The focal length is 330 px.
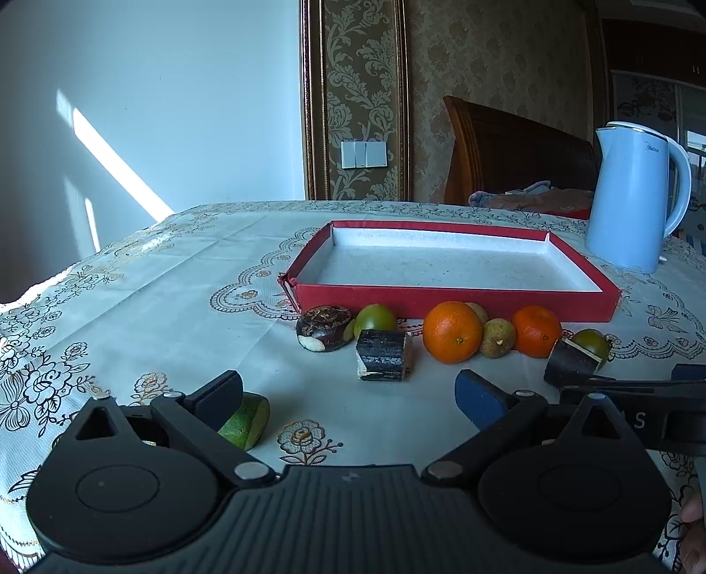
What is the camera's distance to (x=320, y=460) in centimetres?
15.5

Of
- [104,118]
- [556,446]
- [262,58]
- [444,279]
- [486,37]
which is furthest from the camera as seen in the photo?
[486,37]

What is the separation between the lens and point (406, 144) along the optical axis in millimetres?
1097

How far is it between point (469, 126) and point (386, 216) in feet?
2.89

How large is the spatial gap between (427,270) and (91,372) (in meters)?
0.35

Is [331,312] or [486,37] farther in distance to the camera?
[486,37]

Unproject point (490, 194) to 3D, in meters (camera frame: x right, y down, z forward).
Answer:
(0.583, -0.412, 1.237)

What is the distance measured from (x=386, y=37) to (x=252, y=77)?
0.50 metres

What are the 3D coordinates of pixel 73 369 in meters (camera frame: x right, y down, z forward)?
(-0.233, 0.064, 0.202)

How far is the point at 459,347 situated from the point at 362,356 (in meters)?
0.07

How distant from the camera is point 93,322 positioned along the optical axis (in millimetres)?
275

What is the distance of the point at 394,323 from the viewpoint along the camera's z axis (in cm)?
23.7

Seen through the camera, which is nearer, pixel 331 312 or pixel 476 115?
pixel 331 312

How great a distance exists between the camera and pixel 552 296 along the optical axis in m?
0.25

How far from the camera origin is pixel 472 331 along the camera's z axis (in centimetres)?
21.3

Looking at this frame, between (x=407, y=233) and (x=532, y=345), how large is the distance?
25.2cm

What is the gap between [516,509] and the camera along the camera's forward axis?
44mm

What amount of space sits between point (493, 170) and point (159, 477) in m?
1.49

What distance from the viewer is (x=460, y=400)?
0.424ft

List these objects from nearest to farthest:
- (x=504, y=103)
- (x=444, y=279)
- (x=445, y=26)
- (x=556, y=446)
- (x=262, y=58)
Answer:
(x=556, y=446) → (x=444, y=279) → (x=262, y=58) → (x=445, y=26) → (x=504, y=103)

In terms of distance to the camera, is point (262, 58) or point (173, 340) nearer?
point (173, 340)

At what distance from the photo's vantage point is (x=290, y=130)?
920 millimetres

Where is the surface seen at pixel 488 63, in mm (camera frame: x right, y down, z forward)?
(679, -1123, 1216)
